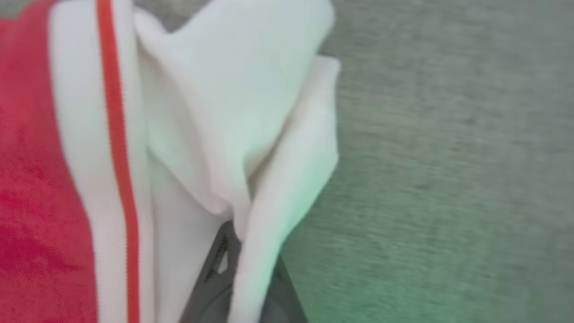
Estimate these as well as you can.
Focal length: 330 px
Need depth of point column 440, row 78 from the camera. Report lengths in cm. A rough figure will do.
Around 13 cm.
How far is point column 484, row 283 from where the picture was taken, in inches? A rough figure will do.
The camera is 5 in from point column 484, row 283.
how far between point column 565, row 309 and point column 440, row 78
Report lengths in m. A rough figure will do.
About 0.09 m apart.
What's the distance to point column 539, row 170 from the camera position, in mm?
Roughly 131 mm from the viewpoint.
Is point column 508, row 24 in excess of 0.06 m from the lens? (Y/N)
Y
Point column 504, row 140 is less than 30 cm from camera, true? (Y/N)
Y
